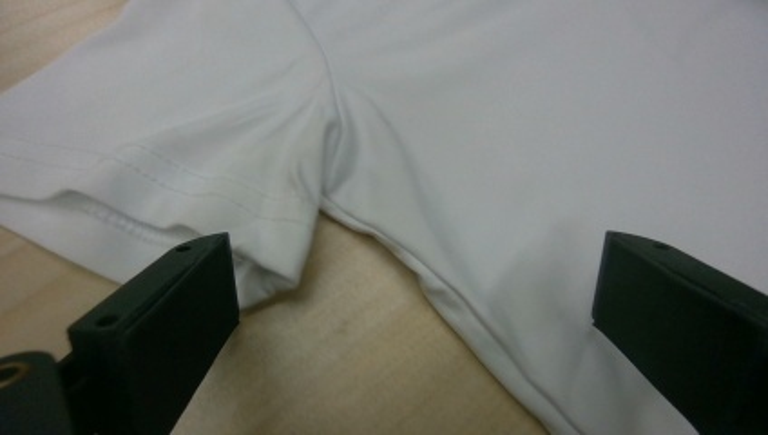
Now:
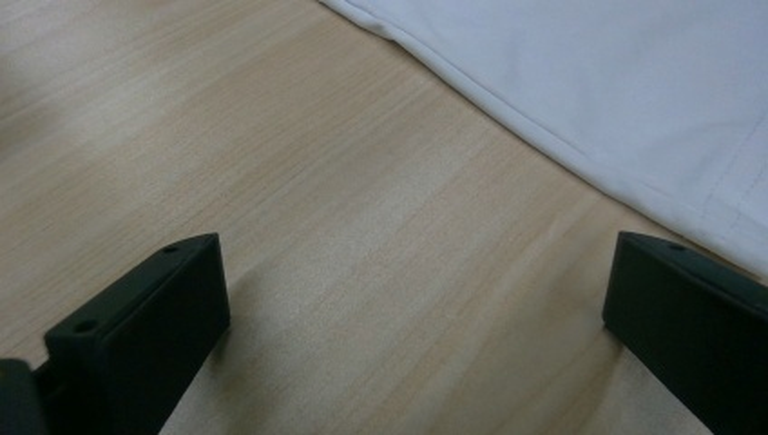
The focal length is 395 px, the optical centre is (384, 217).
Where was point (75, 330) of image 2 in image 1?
on the gripper
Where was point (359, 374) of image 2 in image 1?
out of view
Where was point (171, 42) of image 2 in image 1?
hidden
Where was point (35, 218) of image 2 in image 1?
out of view
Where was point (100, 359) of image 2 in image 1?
on the gripper
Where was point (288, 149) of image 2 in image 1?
out of view
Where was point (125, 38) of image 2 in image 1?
hidden
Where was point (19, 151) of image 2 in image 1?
out of view
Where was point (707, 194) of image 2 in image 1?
out of view
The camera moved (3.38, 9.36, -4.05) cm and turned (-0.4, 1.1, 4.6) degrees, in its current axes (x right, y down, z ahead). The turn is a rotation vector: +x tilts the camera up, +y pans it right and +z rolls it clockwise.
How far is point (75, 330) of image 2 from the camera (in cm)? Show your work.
Same point in image 1: it moves with the camera, so can't triangulate
Depth ≈ 5.3 cm
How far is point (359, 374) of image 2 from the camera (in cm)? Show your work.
Same point in image 1: out of view, so can't triangulate
Depth ≈ 9.4 cm
